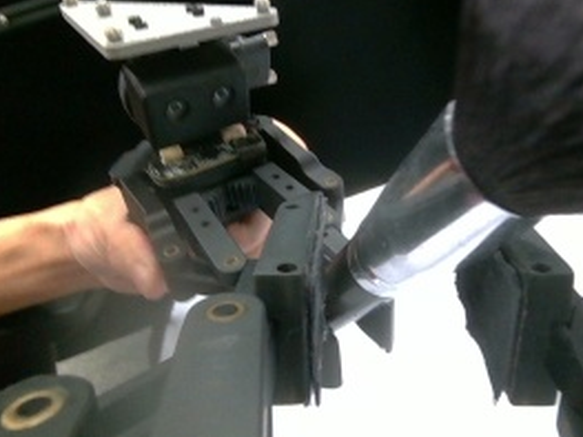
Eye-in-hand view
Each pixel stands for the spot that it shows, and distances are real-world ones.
What distance is there between point x=553, y=353 and point x=304, y=92?
94.8 centimetres
When you look at this photo, can you tell me which of the two, point x=72, y=89 or point x=553, y=353, is positioned farther away from the camera that took it?
Point x=72, y=89
What's the extra depth of point x=304, y=92 beyond point x=309, y=331?
89.8 centimetres
Estimate the camera's range to point x=555, y=353.
7.5 centimetres
Farther one, point x=313, y=276 or point x=12, y=240?
Point x=12, y=240
Can you measure point x=555, y=353 to point x=309, y=331?
4.1 centimetres
